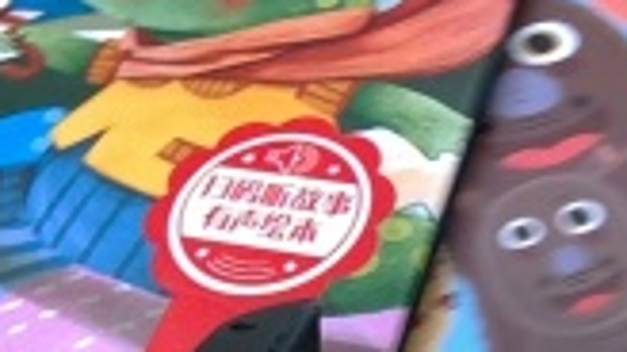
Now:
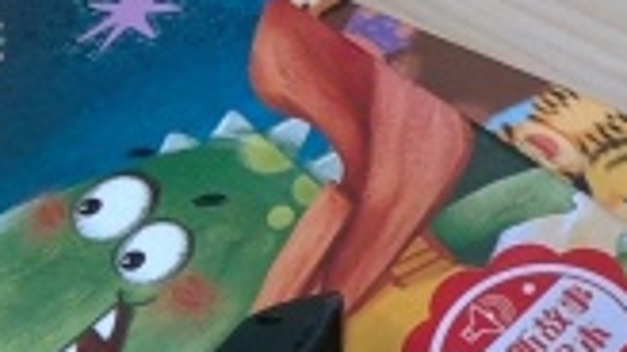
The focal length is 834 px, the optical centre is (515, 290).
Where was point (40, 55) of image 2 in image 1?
out of view
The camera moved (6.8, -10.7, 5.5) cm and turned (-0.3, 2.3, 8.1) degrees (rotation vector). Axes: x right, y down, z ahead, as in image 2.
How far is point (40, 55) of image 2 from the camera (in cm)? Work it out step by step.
In image 1: out of view, so can't triangulate
Depth by eye ≈ 15.7 cm
